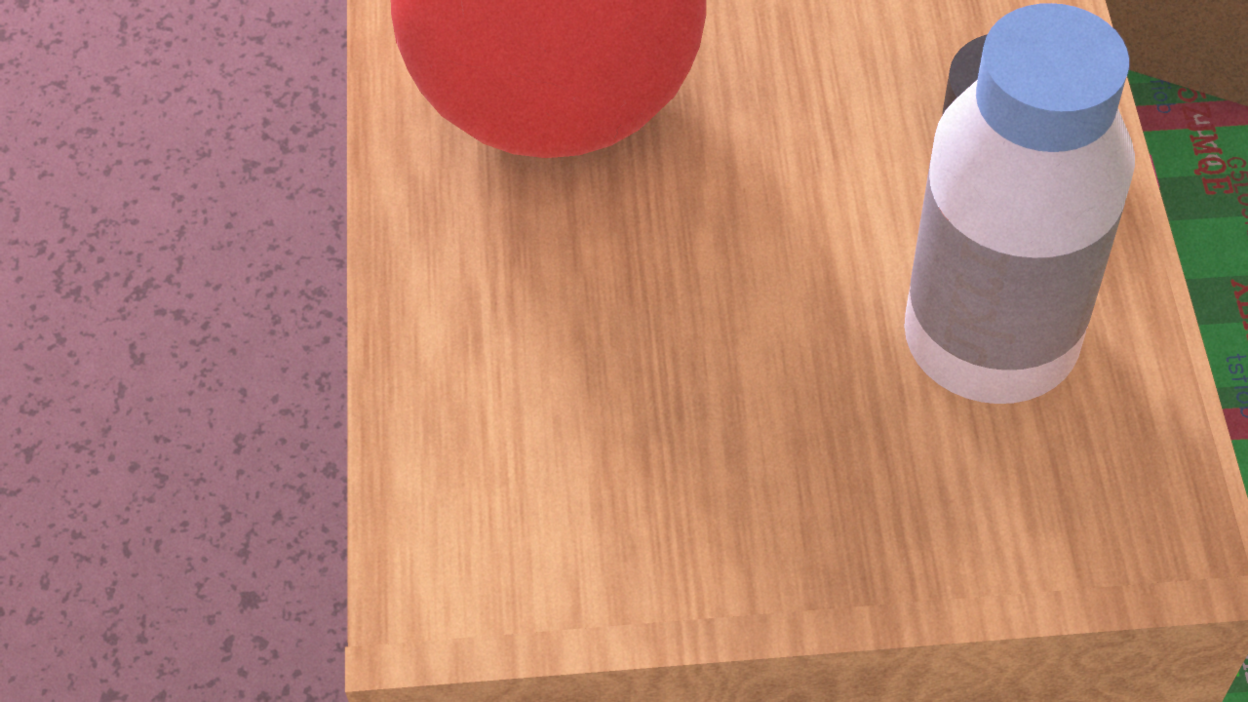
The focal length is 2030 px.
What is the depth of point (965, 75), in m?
0.529
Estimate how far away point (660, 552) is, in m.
0.472
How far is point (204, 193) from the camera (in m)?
1.754
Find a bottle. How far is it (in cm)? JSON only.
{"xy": [1022, 208], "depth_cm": 43.2}
